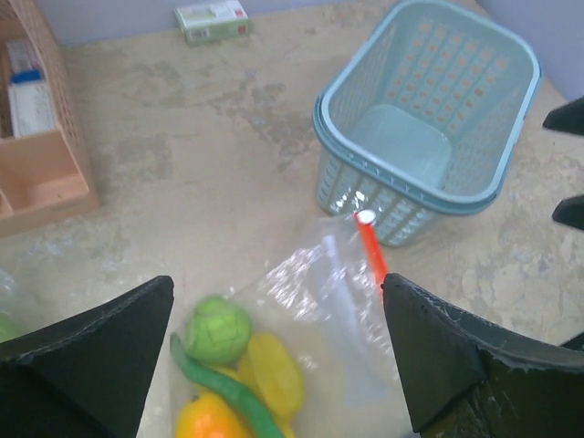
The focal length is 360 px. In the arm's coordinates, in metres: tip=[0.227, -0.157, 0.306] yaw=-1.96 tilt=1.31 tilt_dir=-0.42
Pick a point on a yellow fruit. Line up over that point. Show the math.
Yellow fruit: at (278, 378)
Spot straight below the gripper: (258, 353)
Error right in the picture ~ 0.020 m
Error up in the picture ~ -0.022 m
Picture right, in the arm's axes = (cos(yaw), sin(yaw)) = (cos(-1.96), sin(-1.96)) = (-0.379, -0.925)
Picture up, in the arm's axes = (-sin(yaw), cos(yaw)) = (0.925, -0.379)
Move = error right * picture right + error up * picture up = 0.020 * (-0.379, -0.925) + (-0.022) * (0.925, -0.379) = (-0.028, -0.010) m
New position = tip + move = (0.227, -0.157) + (-0.028, -0.010) = (0.199, -0.167) m
Length of the move = sqrt((-0.028)**2 + (-0.010)**2) = 0.030 m
Lined up before the move (within 0.02 m)? 0.030 >= 0.02, so no
